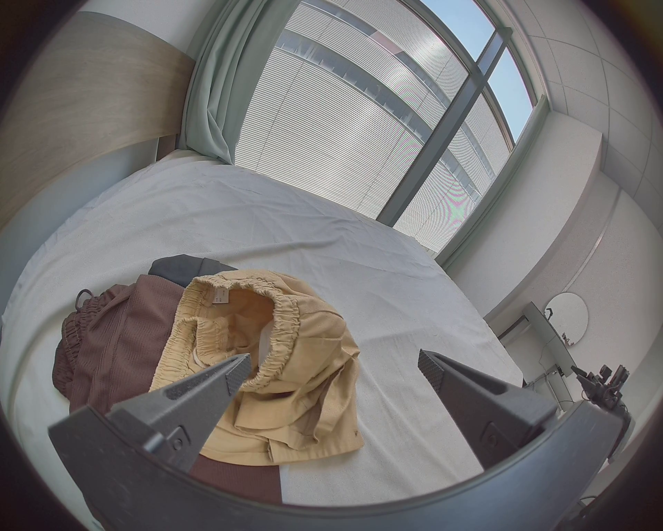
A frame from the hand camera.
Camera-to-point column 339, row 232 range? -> Around 78.1 centimetres
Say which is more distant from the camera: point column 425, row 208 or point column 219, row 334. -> Point column 425, row 208
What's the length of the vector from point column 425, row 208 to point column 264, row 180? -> Around 140.3 centimetres
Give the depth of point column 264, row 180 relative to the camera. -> Around 86.7 centimetres
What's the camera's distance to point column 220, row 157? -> Around 75.1 centimetres
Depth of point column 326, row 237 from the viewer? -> Around 67.8 centimetres
